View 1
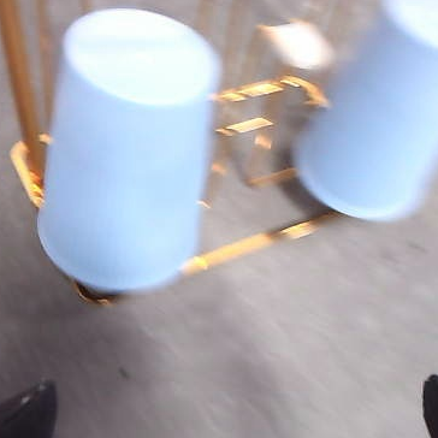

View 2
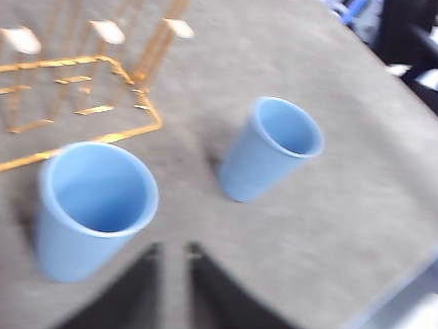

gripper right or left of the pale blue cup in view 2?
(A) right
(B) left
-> (A)
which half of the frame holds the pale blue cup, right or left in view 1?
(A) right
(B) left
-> (B)
